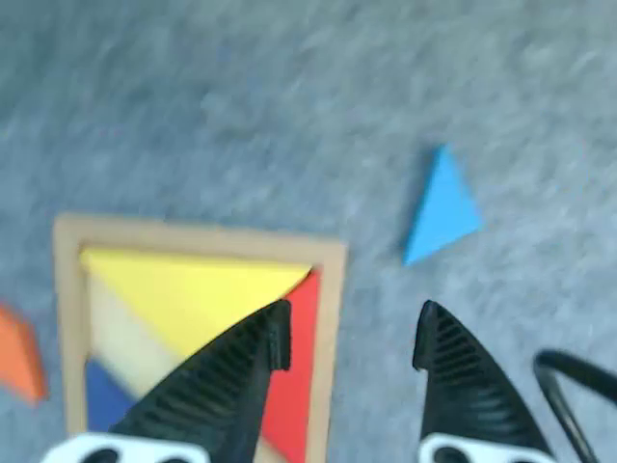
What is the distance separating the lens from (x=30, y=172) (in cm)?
18.5

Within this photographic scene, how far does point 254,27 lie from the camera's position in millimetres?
165

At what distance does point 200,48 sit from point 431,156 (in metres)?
0.099

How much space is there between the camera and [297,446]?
19.4 cm

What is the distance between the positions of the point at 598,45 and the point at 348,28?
91 mm

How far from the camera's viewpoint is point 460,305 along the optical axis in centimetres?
18.4

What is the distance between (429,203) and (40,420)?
0.699 ft

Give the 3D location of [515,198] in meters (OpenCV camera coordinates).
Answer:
(0.077, -0.013, 0.172)

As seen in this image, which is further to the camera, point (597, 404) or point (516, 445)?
point (597, 404)

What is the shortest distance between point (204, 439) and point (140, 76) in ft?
0.476

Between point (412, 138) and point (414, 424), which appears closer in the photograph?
point (412, 138)

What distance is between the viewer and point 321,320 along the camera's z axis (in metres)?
0.181

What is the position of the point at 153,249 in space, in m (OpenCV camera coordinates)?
(-0.068, 0.007, 0.179)

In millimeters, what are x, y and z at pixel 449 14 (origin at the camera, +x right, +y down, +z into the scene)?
(47, -79, 159)

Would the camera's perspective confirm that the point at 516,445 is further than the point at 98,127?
No

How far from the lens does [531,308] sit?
0.182 metres

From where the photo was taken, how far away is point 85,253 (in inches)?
7.16

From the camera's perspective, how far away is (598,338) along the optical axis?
0.183 meters

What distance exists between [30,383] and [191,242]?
0.104m

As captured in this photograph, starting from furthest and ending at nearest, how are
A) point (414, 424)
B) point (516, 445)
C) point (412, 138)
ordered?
1. point (414, 424)
2. point (412, 138)
3. point (516, 445)

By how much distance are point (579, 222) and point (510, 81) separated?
62mm

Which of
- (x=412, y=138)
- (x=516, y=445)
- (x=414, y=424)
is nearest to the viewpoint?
(x=516, y=445)

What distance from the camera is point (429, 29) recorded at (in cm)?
16.1
